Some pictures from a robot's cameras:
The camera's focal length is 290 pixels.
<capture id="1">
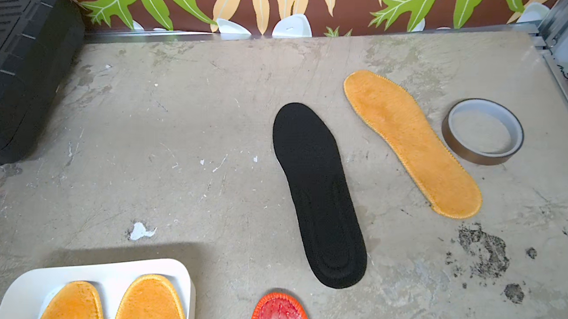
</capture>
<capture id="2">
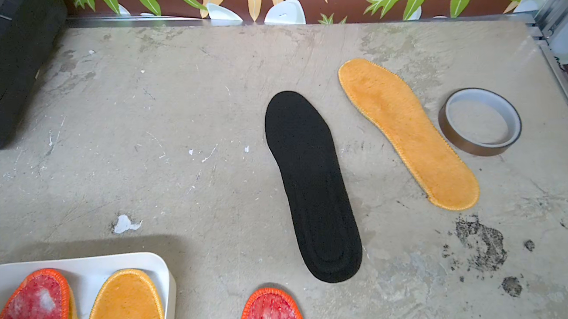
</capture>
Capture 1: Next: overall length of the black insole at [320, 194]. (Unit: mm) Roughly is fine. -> I make the black insole at [320, 194] about 237 mm.
